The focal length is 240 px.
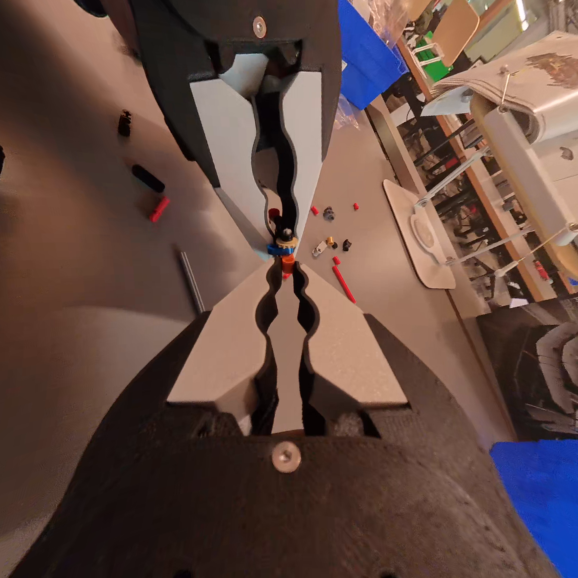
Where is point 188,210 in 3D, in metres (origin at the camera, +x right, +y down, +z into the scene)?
(-0.079, -0.062, 0.192)

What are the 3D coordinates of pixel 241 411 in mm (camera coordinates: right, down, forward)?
(-14, 35, 70)

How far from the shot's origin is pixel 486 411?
0.38 meters

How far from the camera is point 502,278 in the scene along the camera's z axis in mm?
4006

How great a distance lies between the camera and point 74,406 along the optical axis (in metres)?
0.12

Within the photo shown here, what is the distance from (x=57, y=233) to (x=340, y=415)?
17.3cm

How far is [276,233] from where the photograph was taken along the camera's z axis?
150 millimetres

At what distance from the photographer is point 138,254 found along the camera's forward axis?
0.16 meters

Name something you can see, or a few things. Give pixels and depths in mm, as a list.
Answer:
- tan gear (287, 244): 142 mm
- orange connector (287, 263): 141 mm

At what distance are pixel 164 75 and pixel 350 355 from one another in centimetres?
12.5

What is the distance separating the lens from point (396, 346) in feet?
0.26

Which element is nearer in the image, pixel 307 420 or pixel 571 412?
pixel 307 420

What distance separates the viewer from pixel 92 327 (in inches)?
5.15

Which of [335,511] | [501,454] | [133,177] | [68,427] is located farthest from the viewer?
[501,454]

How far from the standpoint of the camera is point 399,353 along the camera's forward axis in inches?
3.05

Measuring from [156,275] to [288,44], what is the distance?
5.62 inches

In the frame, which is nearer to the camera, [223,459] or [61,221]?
[223,459]
